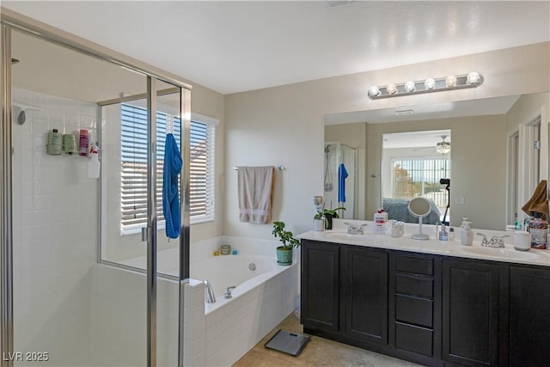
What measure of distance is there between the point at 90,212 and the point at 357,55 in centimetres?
258

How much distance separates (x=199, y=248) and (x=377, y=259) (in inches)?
78.4

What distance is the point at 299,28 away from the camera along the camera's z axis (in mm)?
2170

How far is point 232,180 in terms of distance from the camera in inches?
151

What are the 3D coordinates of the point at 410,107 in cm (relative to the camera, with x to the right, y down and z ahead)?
(124, -70, 280)

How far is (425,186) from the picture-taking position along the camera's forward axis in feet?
9.02

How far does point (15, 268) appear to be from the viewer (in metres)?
2.03

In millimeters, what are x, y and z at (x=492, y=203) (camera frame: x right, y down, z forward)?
(1802, 164, 2525)

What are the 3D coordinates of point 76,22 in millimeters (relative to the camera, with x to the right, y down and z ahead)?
(-1395, -1132, 2150)

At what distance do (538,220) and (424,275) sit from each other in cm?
94

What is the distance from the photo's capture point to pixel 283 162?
3486 mm

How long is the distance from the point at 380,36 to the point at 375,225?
162 centimetres

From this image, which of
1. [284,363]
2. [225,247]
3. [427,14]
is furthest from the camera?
[225,247]

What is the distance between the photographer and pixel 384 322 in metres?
2.43

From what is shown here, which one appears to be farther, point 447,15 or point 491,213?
point 491,213

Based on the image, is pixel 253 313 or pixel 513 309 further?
pixel 253 313

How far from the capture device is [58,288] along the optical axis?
2.28m

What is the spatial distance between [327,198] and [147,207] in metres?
1.76

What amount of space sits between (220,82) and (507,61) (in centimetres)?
265

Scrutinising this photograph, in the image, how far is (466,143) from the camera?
2.63 meters

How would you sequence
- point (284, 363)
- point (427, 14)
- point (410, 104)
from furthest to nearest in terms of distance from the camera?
point (410, 104) > point (284, 363) > point (427, 14)

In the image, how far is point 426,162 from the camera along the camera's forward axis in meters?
2.75

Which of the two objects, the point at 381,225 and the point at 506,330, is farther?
the point at 381,225
